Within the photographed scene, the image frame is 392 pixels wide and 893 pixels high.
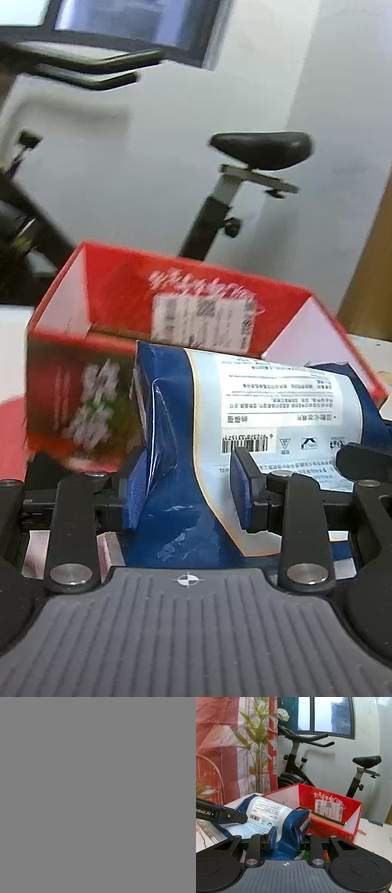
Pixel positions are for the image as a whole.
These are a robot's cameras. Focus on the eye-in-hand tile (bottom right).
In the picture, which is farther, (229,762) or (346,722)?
(346,722)

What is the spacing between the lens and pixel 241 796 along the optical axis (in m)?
0.647

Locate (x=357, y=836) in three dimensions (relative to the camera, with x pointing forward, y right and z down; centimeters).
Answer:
(38.2, 26.1, 16.1)

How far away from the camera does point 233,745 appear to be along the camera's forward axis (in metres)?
0.507

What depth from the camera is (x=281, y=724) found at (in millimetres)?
1304

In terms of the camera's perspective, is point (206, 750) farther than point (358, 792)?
No

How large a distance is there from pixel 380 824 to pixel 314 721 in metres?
1.280

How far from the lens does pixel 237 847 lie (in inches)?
2.70

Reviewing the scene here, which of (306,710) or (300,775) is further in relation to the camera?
(306,710)

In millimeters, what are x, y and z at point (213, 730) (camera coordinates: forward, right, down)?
(366, -371, -316)

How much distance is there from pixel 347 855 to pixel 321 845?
0.072 feet

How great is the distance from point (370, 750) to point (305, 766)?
2.502ft

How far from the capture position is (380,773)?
32.05 inches

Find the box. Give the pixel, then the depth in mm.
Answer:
(332,828), 231 mm

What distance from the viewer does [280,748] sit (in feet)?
4.223

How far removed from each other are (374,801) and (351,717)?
0.955 metres

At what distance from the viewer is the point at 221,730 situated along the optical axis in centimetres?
40.6

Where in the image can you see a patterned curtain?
(215, 742)

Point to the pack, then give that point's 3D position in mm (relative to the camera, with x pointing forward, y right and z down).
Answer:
[275, 811], at (154, -25, 23)

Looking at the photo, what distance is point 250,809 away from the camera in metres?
0.171
